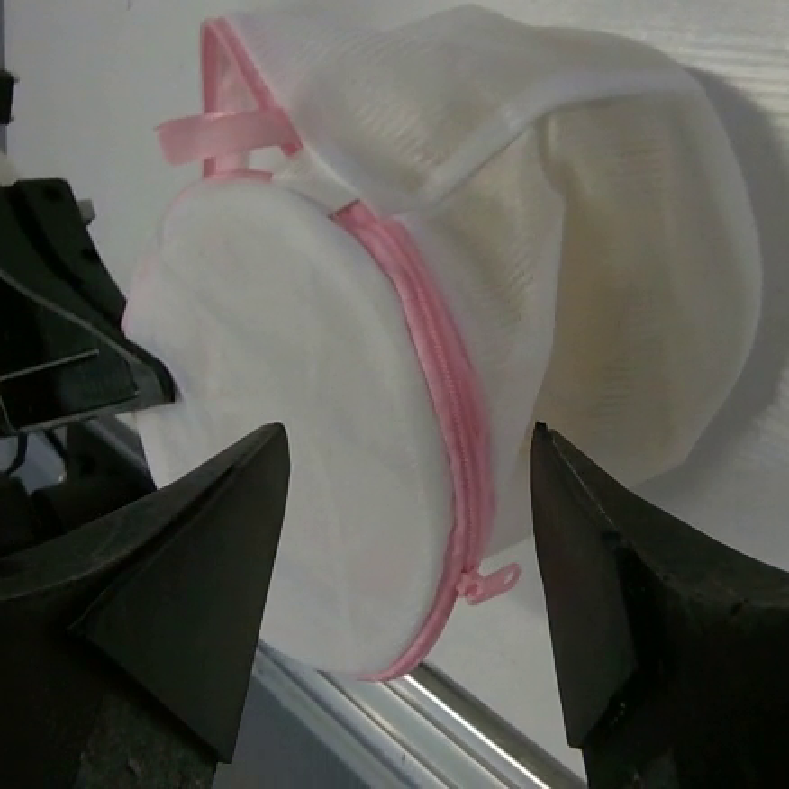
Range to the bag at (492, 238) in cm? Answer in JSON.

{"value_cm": 18.2}

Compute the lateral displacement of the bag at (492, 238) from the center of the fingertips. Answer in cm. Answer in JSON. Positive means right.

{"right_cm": 2.0}

